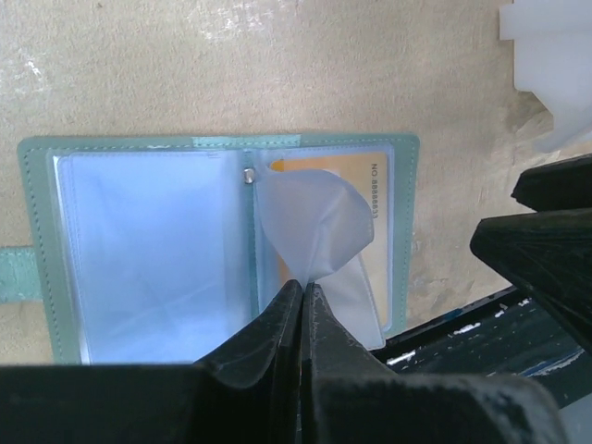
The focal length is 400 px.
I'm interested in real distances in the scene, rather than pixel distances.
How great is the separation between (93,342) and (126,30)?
12.4 cm

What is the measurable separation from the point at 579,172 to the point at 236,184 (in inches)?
4.94

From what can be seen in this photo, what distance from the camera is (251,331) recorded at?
96 millimetres

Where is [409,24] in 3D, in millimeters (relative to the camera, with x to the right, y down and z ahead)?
(48, -84, 165)

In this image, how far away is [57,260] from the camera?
0.522ft

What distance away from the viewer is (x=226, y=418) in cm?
4.6

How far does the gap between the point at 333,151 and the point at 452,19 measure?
0.08 metres

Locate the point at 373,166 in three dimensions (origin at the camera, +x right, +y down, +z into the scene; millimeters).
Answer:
(36, -26, 183)

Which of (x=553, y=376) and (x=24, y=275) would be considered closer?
(x=24, y=275)

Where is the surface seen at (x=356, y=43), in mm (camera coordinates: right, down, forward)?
(25, -73, 162)

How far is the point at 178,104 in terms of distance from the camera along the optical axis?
0.502 ft

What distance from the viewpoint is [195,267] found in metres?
0.17

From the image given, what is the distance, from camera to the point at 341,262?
0.15m

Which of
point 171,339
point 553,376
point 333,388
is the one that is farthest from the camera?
point 553,376

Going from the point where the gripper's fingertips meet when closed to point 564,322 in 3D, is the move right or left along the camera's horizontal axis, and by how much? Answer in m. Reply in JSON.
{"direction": "right", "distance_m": 0.074}

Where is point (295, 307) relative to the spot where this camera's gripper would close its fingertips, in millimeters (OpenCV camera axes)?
(-3, 0, -31)

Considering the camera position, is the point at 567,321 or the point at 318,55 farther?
the point at 318,55

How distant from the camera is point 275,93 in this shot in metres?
0.16

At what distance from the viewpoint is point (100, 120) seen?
14.8 centimetres

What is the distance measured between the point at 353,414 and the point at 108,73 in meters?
0.15

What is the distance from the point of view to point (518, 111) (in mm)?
194

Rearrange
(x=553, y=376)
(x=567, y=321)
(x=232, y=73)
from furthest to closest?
(x=553, y=376)
(x=232, y=73)
(x=567, y=321)

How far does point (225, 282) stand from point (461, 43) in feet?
0.49

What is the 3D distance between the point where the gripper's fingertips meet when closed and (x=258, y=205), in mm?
44

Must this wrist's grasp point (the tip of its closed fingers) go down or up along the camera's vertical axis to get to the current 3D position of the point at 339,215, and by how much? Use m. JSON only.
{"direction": "up", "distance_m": 0.028}

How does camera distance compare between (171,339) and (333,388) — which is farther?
(171,339)
